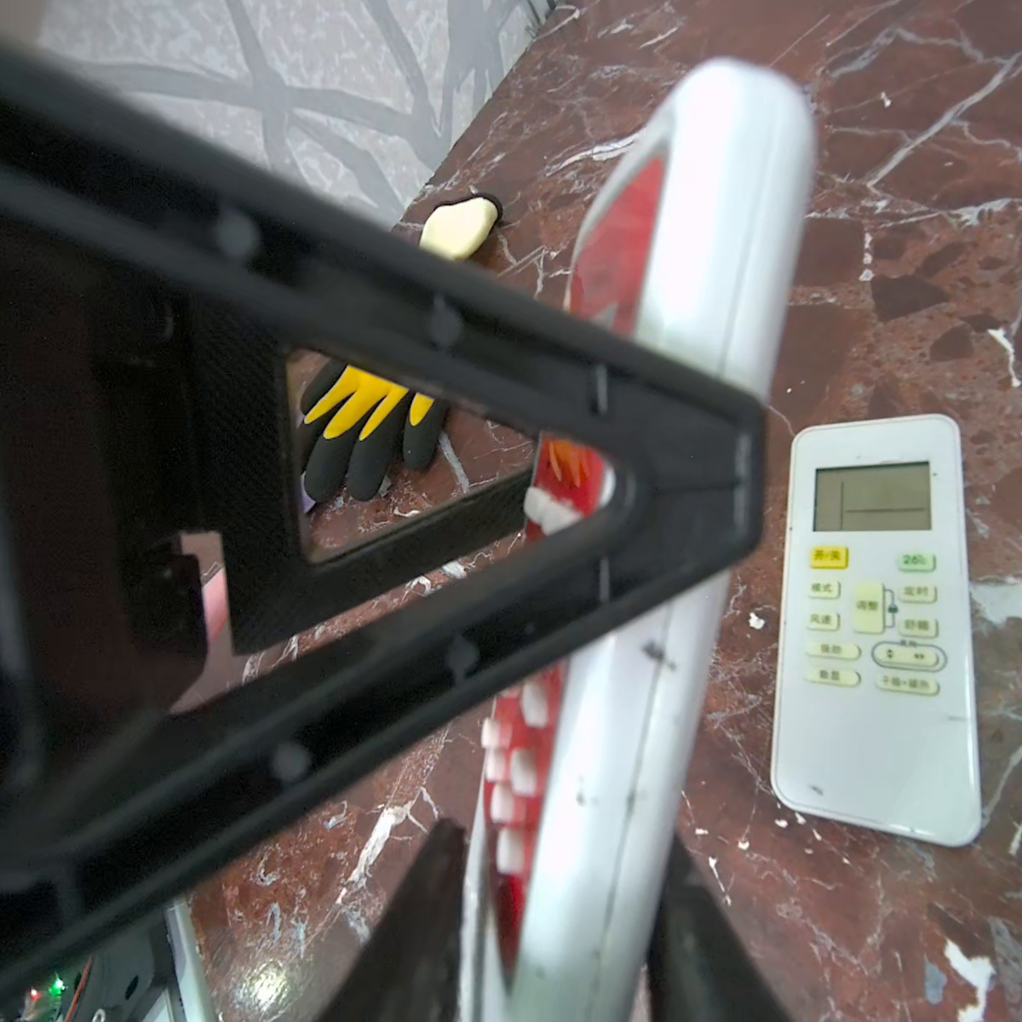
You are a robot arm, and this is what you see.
### To find the white remote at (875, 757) in the image after spotting the glove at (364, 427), should I look left or right?
right

### Which sits closer to the frame's left border: the white remote or the glove?
the glove

### Moving at the same steady speed straight from the camera, which could the gripper reach first, the glove or the white remote?
the white remote

### Were the two exactly the same model, which would appear bigger in this gripper's view, the glove or the white remote?
the white remote

